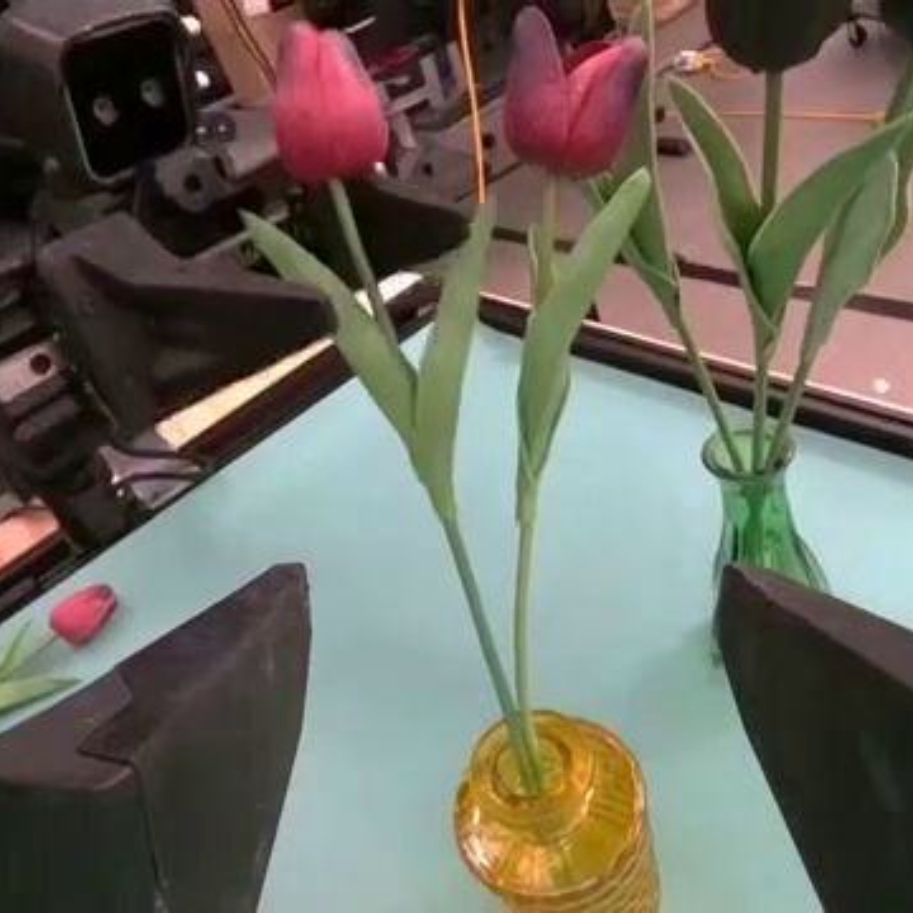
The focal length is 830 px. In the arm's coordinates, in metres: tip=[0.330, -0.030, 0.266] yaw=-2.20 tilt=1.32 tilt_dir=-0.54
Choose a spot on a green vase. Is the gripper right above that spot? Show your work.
Green vase: at (757, 531)
Where the gripper would land: below the picture
Error right in the picture ≈ 0.060 m
Error up in the picture ≈ 0.185 m
Picture right, in the arm's axes = (cos(yaw), sin(yaw)) = (cos(-2.20), sin(-2.20)) = (-0.589, -0.808)
Picture up, in the arm's axes = (-sin(yaw), cos(yaw)) = (0.808, -0.589)
Move = error right × picture right + error up × picture up = 0.060 × (-0.589, -0.808) + 0.185 × (0.808, -0.589) = (0.114, -0.157) m
Goal = tip + move = (0.330, -0.030) + (0.114, -0.157) = (0.444, -0.187) m
Distance to move = √(0.114² + (-0.157)²) = 0.194 m
Lined up (within 0.02 m)? 0.194 ≥ 0.02, so no
